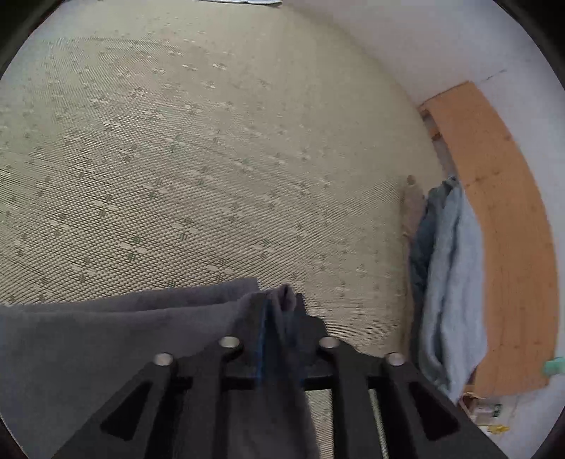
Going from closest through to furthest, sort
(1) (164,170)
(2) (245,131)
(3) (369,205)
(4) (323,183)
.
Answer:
(1) (164,170) → (2) (245,131) → (4) (323,183) → (3) (369,205)

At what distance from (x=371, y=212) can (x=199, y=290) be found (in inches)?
9.09

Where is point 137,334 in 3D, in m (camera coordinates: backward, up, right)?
(-0.092, -0.049, -0.077)

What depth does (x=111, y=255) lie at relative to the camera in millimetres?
105

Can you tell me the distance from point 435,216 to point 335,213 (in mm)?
173

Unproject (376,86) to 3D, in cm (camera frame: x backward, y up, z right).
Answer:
(-53.6, 53.1, 33.0)

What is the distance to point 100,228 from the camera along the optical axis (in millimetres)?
104

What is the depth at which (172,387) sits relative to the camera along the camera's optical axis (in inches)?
2.12

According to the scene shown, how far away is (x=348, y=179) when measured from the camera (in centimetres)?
25.5

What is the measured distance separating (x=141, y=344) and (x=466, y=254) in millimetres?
368

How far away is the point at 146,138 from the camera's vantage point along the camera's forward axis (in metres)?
0.131

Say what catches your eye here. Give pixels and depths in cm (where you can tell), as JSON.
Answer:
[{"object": "mat", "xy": [211, 158], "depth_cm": 15.9}, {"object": "wooden board", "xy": [494, 211]}, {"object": "grey garment", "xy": [105, 346], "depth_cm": 7.7}]

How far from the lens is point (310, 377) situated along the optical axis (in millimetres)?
63

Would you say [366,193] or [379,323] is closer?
[379,323]

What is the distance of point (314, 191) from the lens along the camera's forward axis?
0.704ft

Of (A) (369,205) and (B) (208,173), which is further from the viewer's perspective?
(A) (369,205)

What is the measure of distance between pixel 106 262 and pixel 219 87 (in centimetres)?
20.0

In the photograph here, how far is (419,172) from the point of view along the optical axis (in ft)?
1.564
